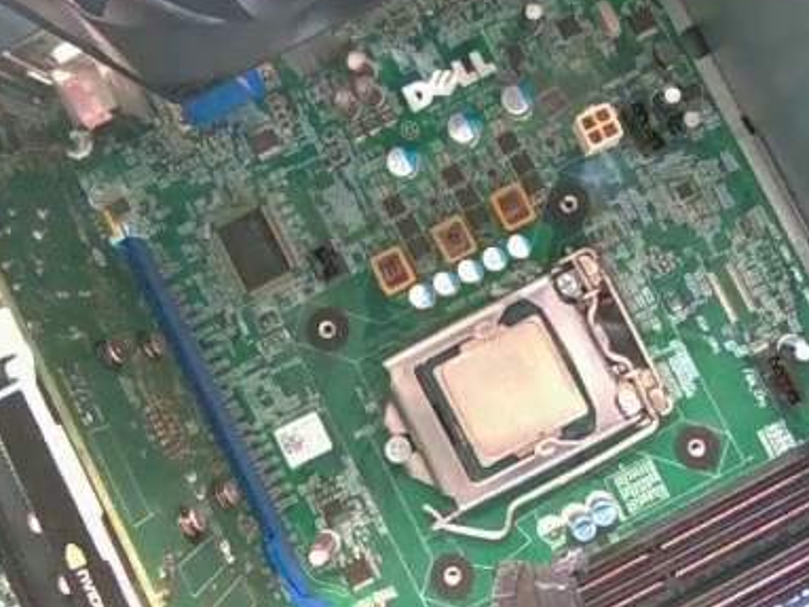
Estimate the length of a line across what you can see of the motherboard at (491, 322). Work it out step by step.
True span ≈ 18.0 cm
Endpoints: (96, 489), (770, 205)
Span in the image = √((770 − 96)² + (489 − 205)²) = 731 px
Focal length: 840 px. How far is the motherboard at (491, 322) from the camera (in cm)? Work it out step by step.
Distance from the camera = focal length × true span / span in the image = 840 × 18.0 / 731 = 20.7 cm
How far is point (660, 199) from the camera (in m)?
0.23
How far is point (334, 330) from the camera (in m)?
0.23
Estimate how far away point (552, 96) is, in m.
0.23
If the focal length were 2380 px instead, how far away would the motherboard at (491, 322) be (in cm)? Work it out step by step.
Distance from the camera = focal length × true span / span in the image = 2380 × 18.0 / 731 = 58.6 cm
